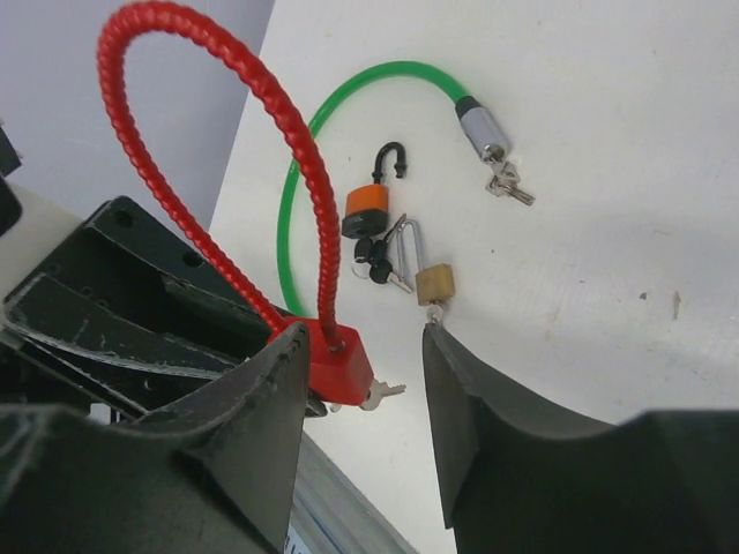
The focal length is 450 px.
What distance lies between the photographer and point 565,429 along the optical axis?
6.5 cm

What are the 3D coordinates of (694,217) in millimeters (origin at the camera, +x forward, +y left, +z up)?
(237, -172, 33)

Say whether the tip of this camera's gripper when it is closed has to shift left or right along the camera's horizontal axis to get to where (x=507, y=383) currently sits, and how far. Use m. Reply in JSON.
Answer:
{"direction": "right", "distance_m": 0.030}

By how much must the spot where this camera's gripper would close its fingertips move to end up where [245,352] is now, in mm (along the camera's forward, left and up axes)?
(58, 57, -16)

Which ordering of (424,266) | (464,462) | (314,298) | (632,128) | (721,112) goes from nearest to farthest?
(464,462), (721,112), (632,128), (424,266), (314,298)

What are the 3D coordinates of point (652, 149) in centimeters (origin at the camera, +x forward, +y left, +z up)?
(25.6, -16.2, 7.5)

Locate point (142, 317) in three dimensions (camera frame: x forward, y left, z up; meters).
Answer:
(0.197, 0.101, -0.017)

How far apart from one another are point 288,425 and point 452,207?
0.912ft

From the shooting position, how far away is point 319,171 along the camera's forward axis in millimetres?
101

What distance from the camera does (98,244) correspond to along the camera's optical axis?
0.191m

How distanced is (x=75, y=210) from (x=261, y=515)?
0.700m

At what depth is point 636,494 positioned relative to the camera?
37 mm

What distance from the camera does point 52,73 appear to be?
0.572 meters

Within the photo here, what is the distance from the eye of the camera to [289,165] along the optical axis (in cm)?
54.4

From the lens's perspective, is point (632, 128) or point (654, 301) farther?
point (632, 128)

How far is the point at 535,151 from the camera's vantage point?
31.0 centimetres

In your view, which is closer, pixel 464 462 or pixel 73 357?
pixel 464 462

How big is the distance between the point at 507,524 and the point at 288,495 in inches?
2.42

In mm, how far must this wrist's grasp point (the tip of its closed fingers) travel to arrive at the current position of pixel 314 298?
324

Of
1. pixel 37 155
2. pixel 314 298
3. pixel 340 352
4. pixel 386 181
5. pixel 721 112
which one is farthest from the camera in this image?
pixel 37 155

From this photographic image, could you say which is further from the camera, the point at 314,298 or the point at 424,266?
the point at 314,298

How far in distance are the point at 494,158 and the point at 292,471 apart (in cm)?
26.7

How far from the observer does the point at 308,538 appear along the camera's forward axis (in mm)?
420

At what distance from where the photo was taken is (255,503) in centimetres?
7.9

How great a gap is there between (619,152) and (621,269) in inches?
2.82

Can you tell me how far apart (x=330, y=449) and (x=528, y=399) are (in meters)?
0.365

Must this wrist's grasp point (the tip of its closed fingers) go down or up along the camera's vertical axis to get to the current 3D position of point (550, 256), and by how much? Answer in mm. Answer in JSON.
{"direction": "up", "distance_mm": 33}
